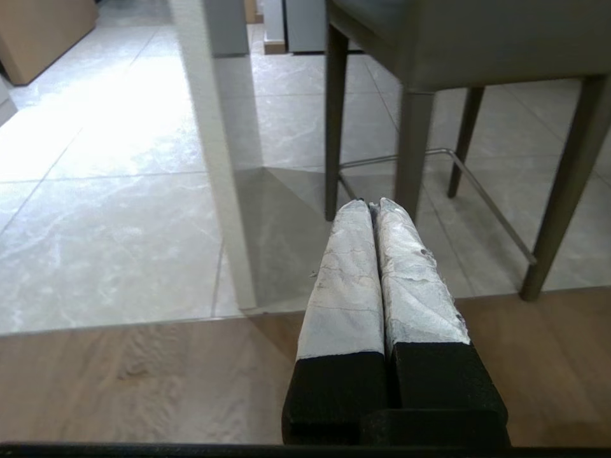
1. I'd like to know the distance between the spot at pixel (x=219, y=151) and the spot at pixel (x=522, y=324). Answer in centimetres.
72.5
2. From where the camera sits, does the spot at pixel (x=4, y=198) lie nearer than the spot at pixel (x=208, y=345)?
Nope.
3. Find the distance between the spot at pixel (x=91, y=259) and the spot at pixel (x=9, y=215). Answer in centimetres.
35.6
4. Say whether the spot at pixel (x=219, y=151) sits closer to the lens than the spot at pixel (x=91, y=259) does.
Yep.
